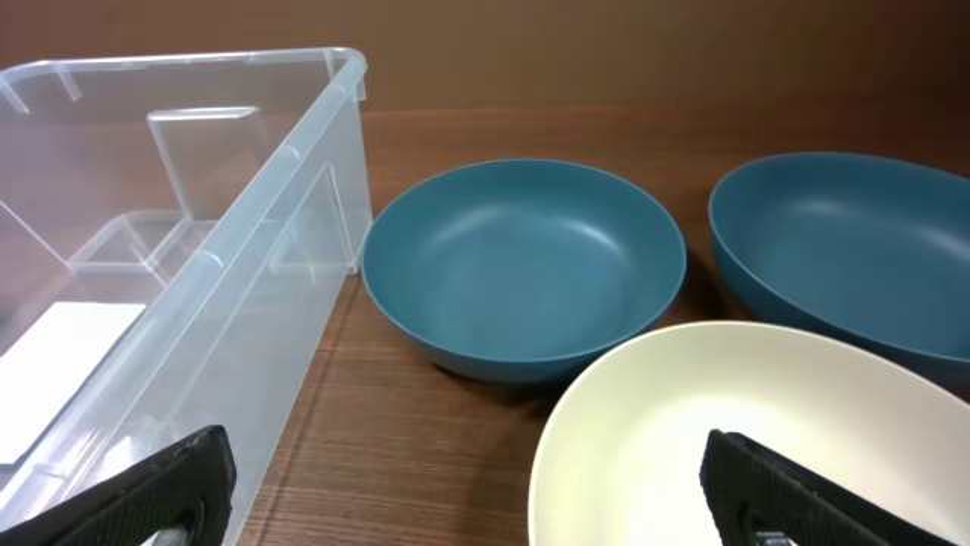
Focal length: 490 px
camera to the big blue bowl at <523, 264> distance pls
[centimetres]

About 36.1 cm.

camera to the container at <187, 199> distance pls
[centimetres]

About 42.4 cm.

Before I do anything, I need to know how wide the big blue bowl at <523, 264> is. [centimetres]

About 19.1 cm.

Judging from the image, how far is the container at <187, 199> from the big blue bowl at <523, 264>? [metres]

About 0.299 m.

